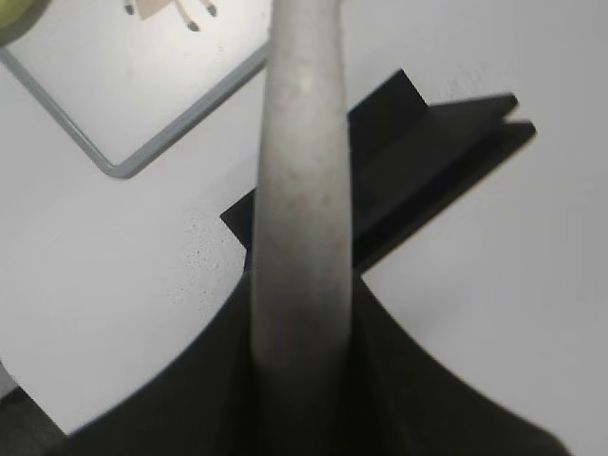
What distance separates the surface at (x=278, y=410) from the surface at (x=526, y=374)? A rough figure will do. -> 342 mm
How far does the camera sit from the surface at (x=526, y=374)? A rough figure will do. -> 361 mm
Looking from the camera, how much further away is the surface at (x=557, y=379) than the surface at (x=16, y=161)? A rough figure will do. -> 58 mm
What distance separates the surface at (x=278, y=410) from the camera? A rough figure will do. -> 81 mm
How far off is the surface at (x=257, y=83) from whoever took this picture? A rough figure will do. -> 306 mm
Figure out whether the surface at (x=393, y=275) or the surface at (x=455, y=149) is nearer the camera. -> The surface at (x=455, y=149)
